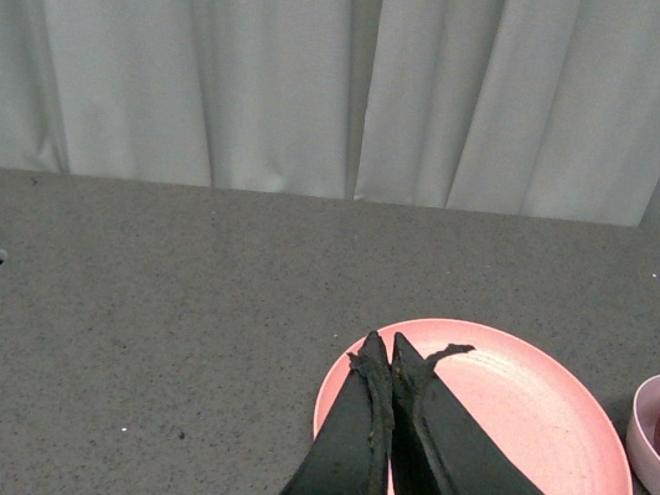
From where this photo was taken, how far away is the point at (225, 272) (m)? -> approximately 0.55 metres
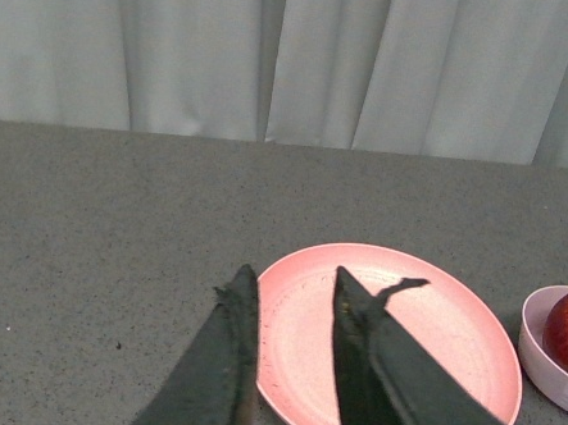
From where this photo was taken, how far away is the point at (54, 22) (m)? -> approximately 0.64 metres
